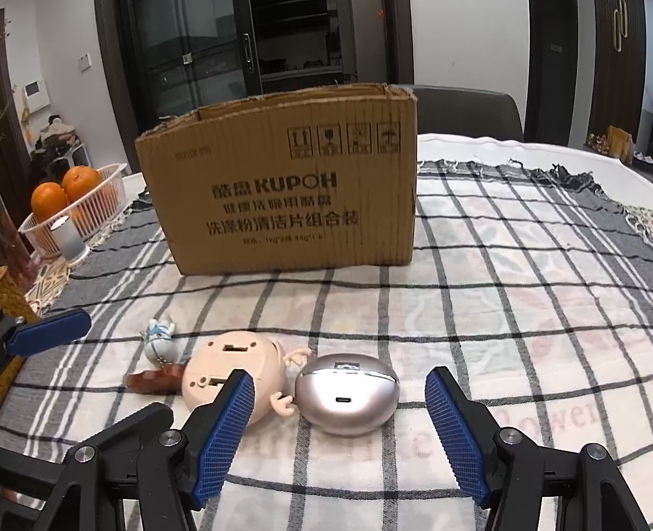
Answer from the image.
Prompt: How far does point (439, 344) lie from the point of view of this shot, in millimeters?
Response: Approximately 216 mm.

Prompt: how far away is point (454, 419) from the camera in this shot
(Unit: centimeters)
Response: Depth: 8.3 cm.

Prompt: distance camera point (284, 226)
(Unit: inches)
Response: It's 10.5 in away.

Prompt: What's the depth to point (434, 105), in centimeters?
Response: Roughly 66.7 cm.

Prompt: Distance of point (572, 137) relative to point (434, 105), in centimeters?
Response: Around 252.3 cm.

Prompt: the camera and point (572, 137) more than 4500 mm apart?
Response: no

